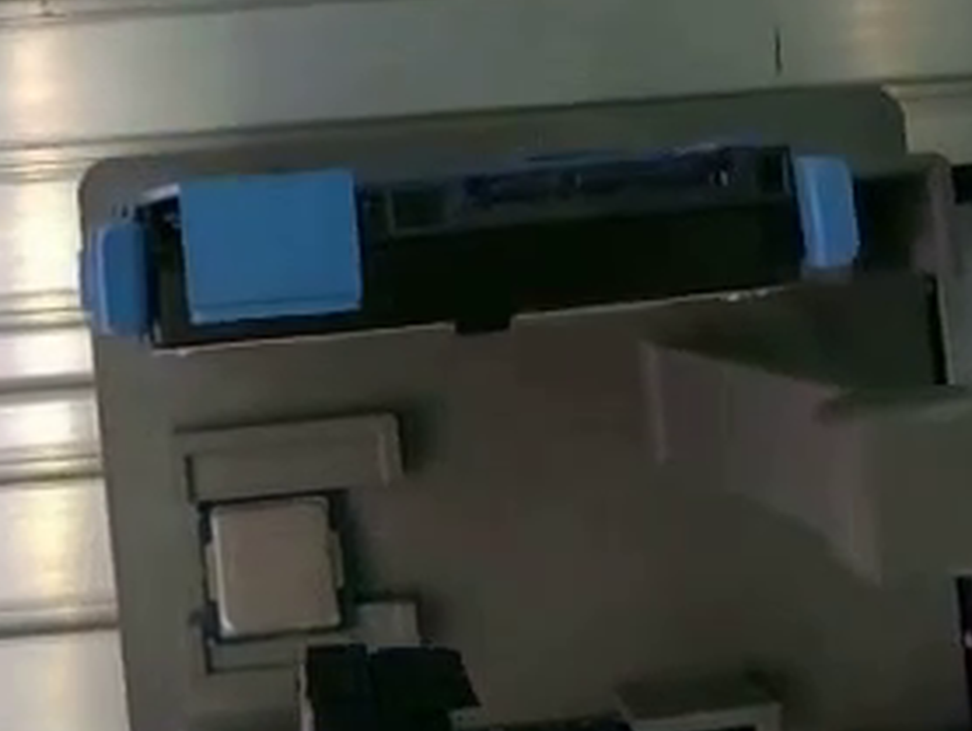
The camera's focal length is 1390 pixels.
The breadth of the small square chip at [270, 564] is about 3.3 cm.
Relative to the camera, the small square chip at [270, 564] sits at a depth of 34.6 cm.
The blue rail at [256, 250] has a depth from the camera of 20.6 cm.
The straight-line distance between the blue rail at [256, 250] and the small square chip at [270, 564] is 16.4 cm.
